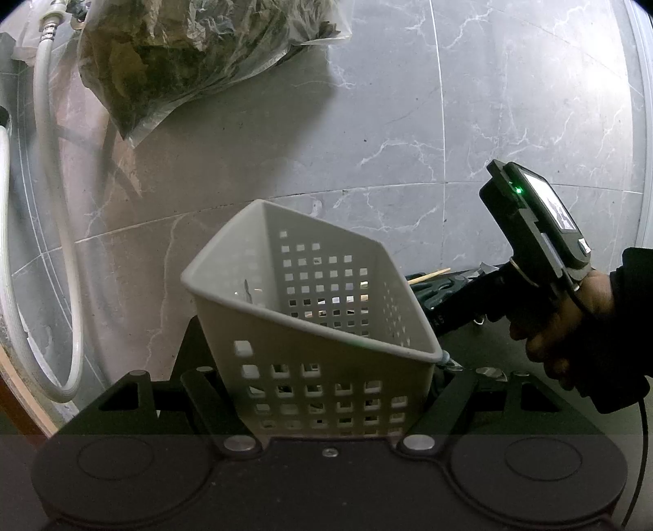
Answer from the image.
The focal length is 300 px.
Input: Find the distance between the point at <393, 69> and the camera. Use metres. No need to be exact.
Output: 0.33 metres
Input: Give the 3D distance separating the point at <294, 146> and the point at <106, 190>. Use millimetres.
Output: 271 millimetres
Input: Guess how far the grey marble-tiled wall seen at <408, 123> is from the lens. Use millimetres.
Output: 364 millimetres
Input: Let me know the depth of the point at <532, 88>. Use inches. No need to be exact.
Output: 14 inches
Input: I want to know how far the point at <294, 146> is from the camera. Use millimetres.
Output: 355 millimetres
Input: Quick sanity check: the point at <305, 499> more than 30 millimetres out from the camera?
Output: yes
